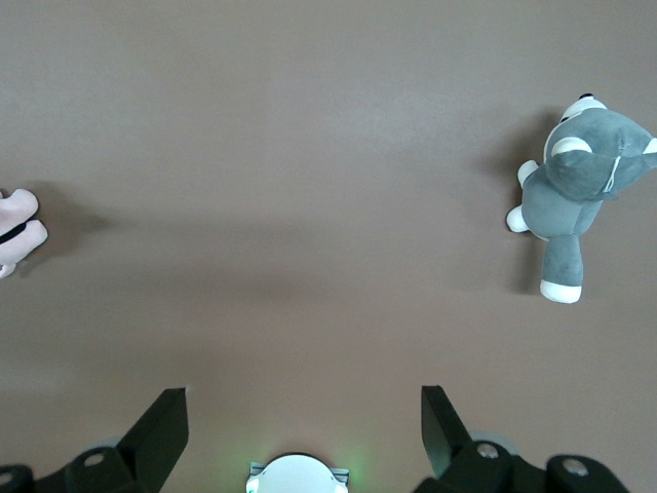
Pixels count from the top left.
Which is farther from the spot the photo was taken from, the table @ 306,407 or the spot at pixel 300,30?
table @ 306,407
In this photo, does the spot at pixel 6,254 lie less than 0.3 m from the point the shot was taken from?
no
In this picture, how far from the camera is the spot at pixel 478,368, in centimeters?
69.3
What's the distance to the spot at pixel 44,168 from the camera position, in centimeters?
62.6
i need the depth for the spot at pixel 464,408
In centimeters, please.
71.0
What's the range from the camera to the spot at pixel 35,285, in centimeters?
66.9
